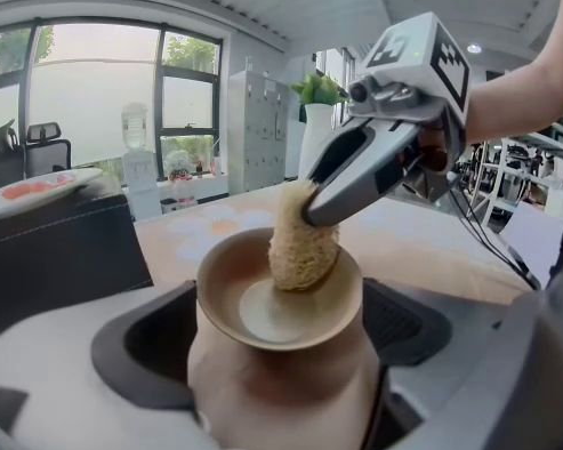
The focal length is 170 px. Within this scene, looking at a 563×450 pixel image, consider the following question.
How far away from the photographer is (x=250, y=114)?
6.363ft

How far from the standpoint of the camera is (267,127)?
2.223 metres

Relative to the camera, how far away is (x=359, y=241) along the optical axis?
0.824 ft

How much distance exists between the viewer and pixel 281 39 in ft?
6.639

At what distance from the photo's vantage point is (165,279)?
0.159 m

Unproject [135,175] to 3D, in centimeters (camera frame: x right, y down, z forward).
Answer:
(-148.1, -45.1, 137.6)

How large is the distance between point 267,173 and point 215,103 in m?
1.398

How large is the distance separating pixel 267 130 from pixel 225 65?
124.8cm

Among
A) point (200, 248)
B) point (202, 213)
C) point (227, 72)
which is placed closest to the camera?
point (200, 248)

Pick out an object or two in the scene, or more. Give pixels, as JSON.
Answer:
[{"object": "bowl", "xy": [264, 307]}, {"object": "scrubber", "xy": [299, 243]}]

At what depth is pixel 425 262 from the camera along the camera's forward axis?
0.204 meters

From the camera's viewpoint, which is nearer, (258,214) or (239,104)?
(258,214)

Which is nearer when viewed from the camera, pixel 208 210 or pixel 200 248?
pixel 200 248

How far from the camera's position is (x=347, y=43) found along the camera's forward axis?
1.682 meters

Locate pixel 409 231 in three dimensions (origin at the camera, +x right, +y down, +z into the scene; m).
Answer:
(0.238, 0.018, 0.280)

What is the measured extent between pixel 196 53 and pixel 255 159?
6.229 feet

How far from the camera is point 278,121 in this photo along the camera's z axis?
2.312 metres

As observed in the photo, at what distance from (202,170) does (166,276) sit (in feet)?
8.809
